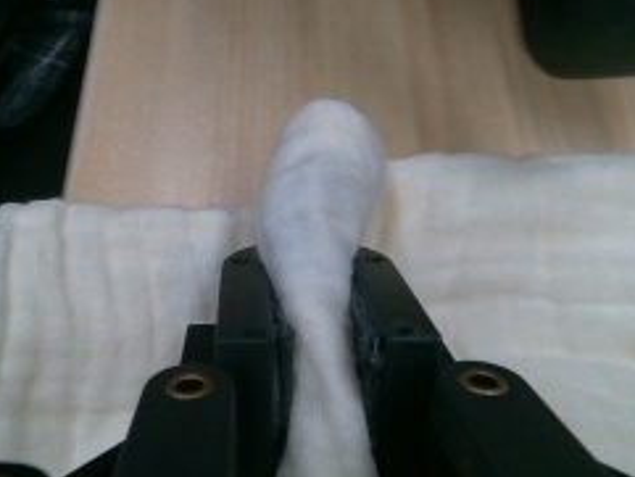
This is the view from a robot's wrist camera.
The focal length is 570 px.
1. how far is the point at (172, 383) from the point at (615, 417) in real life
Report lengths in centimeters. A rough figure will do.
7
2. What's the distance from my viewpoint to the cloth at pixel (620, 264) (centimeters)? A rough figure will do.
10
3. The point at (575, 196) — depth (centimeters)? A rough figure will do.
11
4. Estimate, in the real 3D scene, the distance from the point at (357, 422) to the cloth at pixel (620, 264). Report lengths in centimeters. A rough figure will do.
6
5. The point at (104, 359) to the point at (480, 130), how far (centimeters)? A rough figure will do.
10
